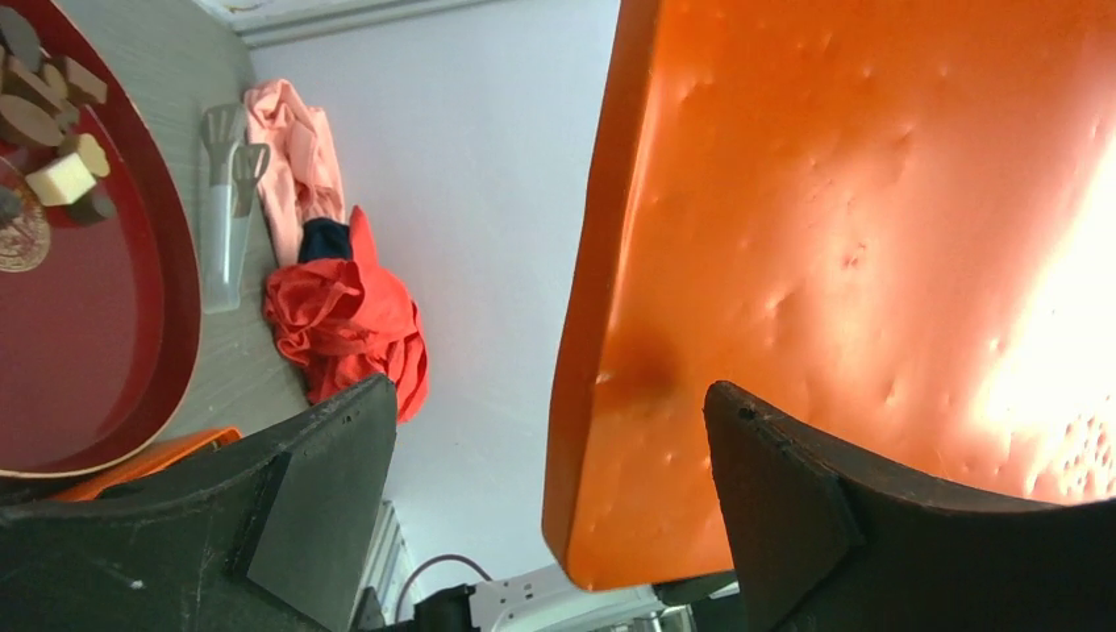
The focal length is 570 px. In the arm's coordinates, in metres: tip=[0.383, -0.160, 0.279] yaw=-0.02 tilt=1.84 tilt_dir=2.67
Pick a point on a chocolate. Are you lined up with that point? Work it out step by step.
Chocolate: at (29, 128)
Spot straight below the gripper: (548, 387)
Error right in the picture ≈ -0.247 m
Error up in the picture ≈ 0.130 m
Picture right, in the arm's axes = (cos(yaw), sin(yaw)) = (cos(-0.02), sin(-0.02)) = (1.000, -0.020)
Picture up, in the arm's axes = (-sin(yaw), cos(yaw)) = (0.020, 1.000)
Move = error right · picture right + error up · picture up = -0.247 · (1.000, -0.020) + 0.130 · (0.020, 1.000) = (-0.244, 0.135) m
New position = tip + move = (0.383, -0.160) + (-0.244, 0.135) = (0.139, -0.025) m
Length of the move = √((-0.244)² + 0.135²) = 0.279 m
Lined up (within 0.02 m)? 0.279 ≥ 0.02, so no
